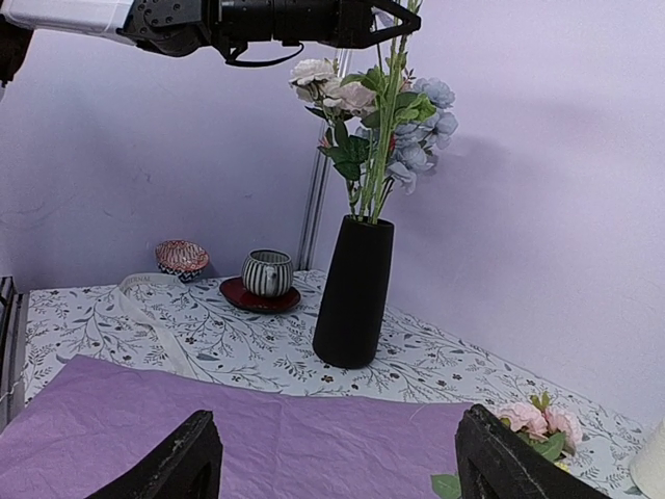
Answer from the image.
| the black vase physical width | 0.086 m. |
| Euclidean the patterned bowl at (181, 259)–the lilac tissue paper sheet at (102, 413) | 0.429 m. |
| the lilac tissue paper sheet depth from viewpoint | 0.289 m. |
